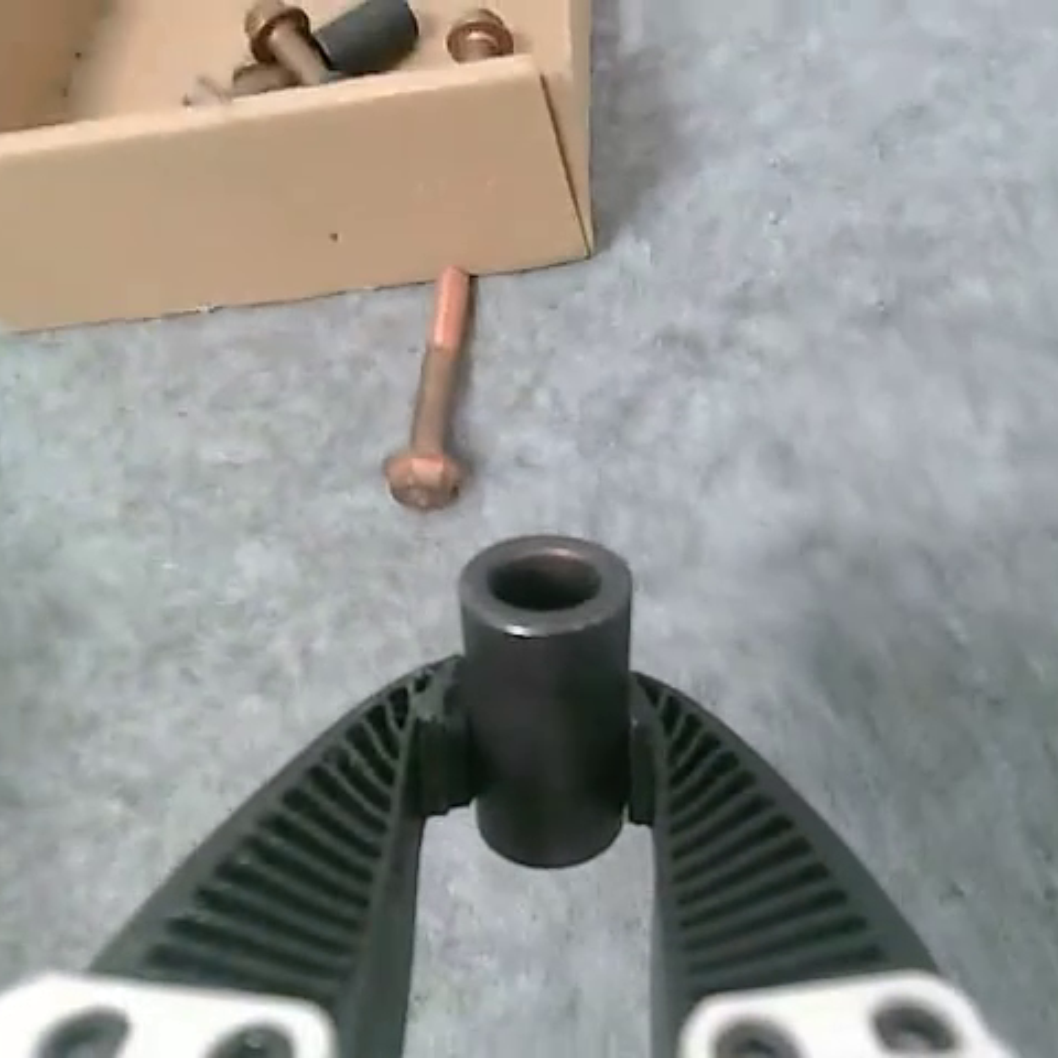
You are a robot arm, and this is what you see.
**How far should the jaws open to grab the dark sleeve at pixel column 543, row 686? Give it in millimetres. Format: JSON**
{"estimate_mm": 20}

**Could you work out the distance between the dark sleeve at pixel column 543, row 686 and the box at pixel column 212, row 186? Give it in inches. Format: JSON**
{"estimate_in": 7.9}

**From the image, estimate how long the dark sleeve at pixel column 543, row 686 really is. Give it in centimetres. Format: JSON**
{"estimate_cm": 4.2}

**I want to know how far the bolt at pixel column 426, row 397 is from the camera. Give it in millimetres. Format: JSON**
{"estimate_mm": 262}

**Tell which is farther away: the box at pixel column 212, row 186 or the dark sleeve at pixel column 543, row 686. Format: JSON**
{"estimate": "box"}

